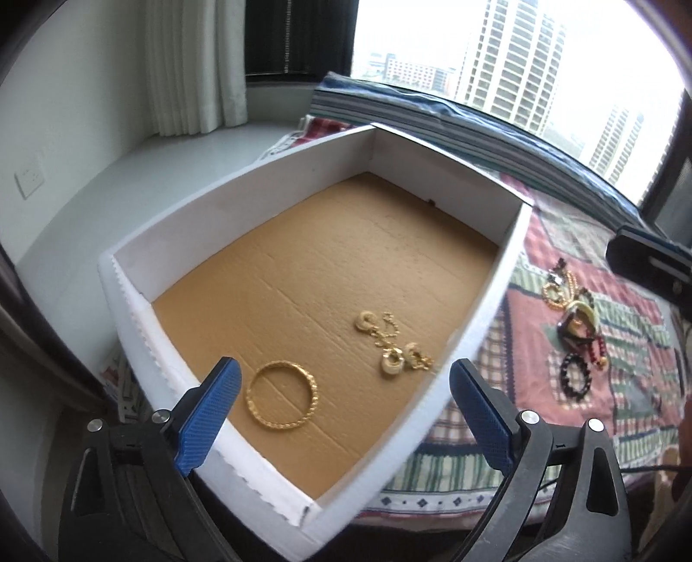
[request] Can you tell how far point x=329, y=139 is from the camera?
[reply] 36.3 centimetres
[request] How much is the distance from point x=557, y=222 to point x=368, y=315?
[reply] 57.8 centimetres
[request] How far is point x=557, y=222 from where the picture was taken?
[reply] 49.4 centimetres
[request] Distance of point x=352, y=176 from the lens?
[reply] 47.4 centimetres
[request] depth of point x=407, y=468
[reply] 19.4 centimetres
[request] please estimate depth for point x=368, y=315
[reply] 29.1 centimetres
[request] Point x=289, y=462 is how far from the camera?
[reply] 19.5 centimetres
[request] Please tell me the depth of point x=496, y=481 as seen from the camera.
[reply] 18.0 centimetres
